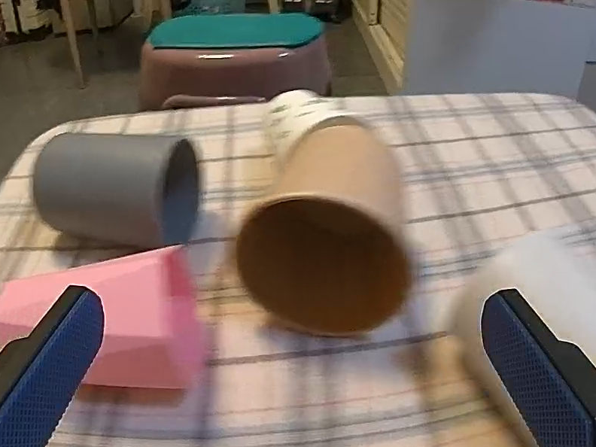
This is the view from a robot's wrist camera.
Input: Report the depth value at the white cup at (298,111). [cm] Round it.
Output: 30 cm
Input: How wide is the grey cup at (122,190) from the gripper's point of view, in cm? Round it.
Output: 7 cm
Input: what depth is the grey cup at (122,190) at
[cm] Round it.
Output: 25 cm
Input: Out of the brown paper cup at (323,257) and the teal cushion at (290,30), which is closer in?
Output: the brown paper cup
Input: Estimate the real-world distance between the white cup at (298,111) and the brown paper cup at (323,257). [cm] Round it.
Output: 10 cm
